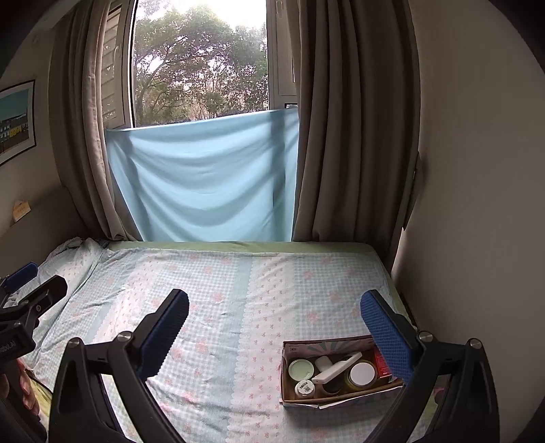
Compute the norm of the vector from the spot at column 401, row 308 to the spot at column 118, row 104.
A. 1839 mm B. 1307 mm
A
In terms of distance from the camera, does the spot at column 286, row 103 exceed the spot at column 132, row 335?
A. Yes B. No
A
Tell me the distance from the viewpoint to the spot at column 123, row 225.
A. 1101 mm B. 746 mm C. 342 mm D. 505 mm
A
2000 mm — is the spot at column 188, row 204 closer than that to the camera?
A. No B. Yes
B
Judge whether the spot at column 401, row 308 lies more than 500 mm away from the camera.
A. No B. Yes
B
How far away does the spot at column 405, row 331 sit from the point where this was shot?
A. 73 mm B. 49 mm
A
